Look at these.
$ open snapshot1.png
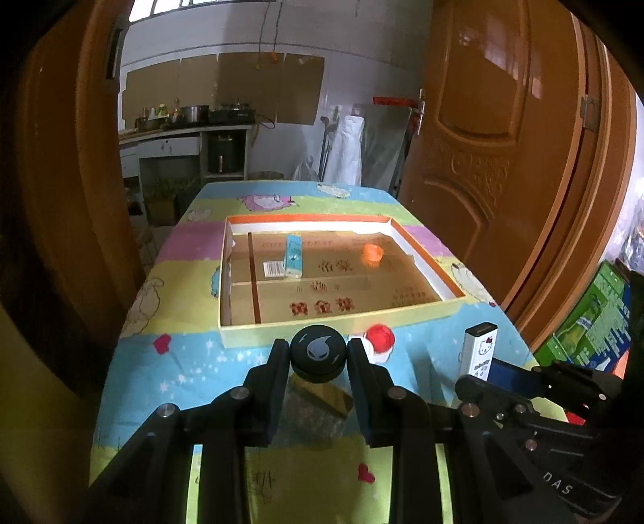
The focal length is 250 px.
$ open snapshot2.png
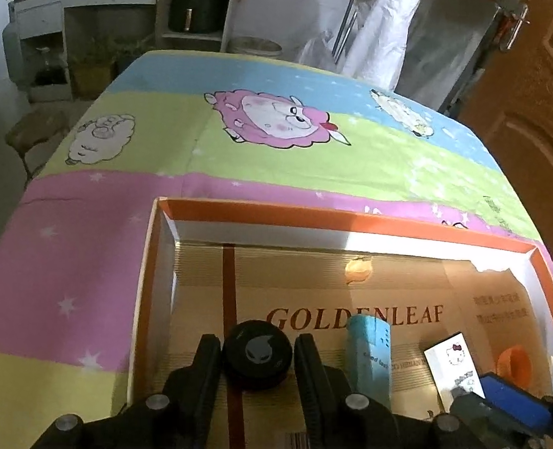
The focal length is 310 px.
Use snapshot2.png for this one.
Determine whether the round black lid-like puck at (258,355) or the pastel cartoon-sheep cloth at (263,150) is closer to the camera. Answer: The round black lid-like puck is nearer.
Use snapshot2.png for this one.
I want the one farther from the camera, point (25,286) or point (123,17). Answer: Farther: point (123,17)
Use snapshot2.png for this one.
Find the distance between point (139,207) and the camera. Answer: It's about 0.169m away.
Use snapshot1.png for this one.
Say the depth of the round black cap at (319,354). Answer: Roughly 0.119m from the viewpoint.
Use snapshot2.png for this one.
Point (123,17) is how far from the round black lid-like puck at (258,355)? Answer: Somewhere around 1.718m.
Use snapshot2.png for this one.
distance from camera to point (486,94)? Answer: 0.736m, roughly.
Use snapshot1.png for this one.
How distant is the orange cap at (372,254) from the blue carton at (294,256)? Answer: roughly 0.119m
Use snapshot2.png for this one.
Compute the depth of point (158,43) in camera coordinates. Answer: Depth: 1.245m.
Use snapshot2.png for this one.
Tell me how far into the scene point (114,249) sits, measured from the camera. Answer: Approximately 0.147m.
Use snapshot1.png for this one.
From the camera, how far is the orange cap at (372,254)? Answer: That's 0.362m.
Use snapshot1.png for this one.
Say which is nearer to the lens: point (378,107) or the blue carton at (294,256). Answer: Closer: the blue carton at (294,256)
